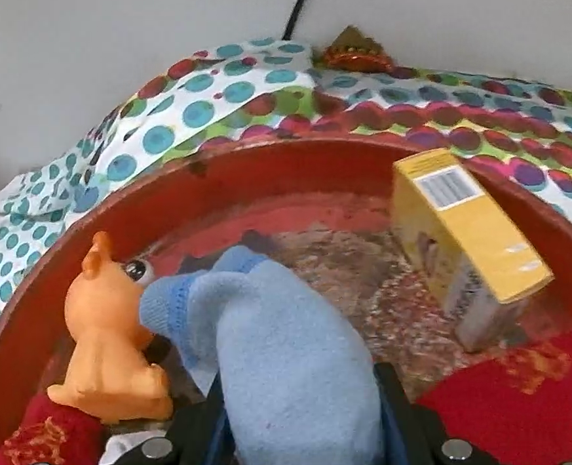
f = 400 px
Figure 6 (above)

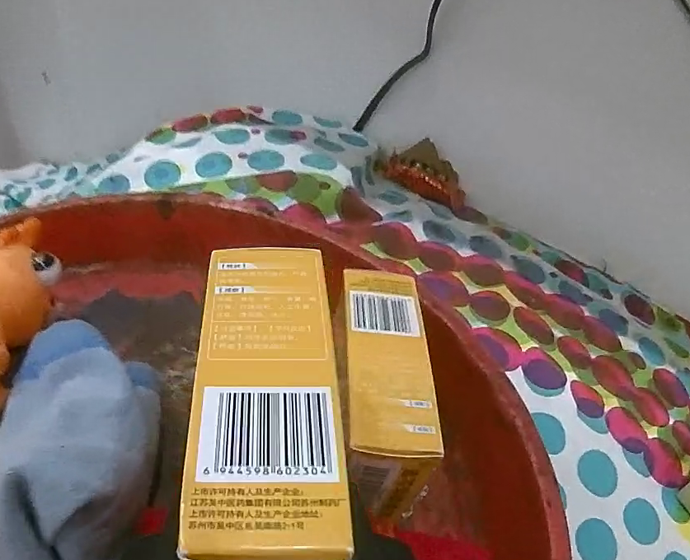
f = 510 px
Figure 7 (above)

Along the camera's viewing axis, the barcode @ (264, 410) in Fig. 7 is 0.094 m out.
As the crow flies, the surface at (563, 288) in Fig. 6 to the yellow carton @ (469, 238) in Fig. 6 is 0.076 m.
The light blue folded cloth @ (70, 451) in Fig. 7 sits 0.120 m from the camera.
